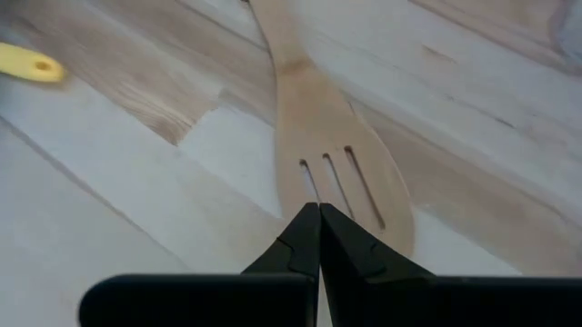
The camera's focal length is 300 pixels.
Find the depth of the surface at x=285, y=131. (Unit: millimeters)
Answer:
158 millimeters
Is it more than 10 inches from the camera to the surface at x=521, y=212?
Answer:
no
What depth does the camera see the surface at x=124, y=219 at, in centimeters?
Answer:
14.9 centimeters
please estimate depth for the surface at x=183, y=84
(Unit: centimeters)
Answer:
17.0 centimeters
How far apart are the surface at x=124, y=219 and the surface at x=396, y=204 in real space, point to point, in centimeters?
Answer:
13.6 centimeters
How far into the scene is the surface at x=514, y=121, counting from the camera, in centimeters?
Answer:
15.3 centimeters
